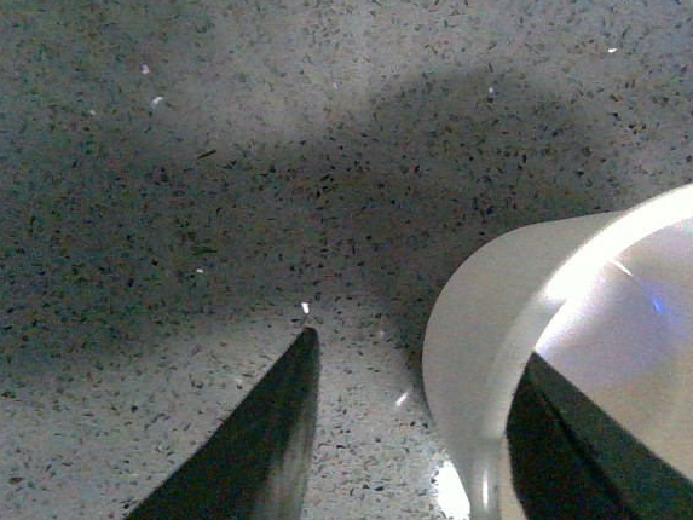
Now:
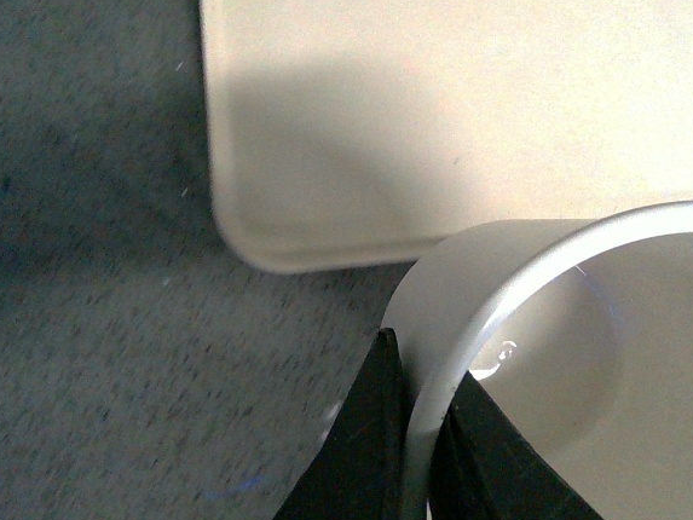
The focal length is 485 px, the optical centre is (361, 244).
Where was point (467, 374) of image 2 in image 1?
on the gripper
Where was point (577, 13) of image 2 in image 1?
out of view
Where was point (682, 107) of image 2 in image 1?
out of view
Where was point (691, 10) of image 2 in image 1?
out of view
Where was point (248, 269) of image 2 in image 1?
out of view
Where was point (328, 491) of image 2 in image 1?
on the gripper
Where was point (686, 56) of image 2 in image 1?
out of view
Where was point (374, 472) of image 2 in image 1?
on the gripper
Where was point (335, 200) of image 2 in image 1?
out of view
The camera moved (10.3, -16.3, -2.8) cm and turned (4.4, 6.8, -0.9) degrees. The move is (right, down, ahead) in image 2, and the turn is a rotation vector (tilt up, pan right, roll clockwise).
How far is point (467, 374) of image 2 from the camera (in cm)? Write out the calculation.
In image 1: it moves with the camera, so can't triangulate
Estimated depth: about 8.2 cm
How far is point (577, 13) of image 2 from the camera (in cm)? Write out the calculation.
In image 1: out of view, so can't triangulate
Estimated depth: about 25.2 cm
